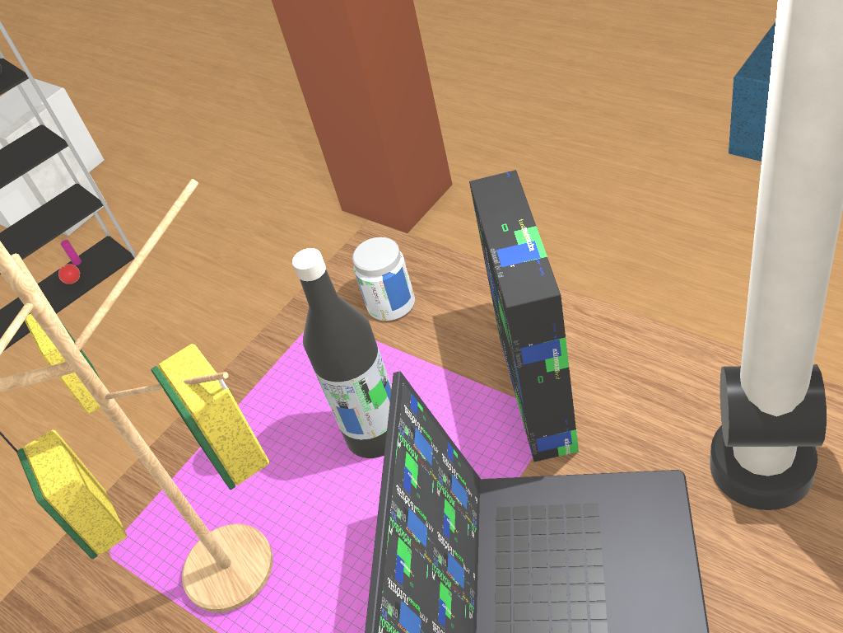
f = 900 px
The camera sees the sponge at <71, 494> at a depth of 31 inches.
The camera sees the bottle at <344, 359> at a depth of 38 inches.
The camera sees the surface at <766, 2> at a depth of 122 inches.
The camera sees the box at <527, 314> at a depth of 34 inches.
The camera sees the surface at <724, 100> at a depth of 109 inches.
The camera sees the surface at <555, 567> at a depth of 37 inches.
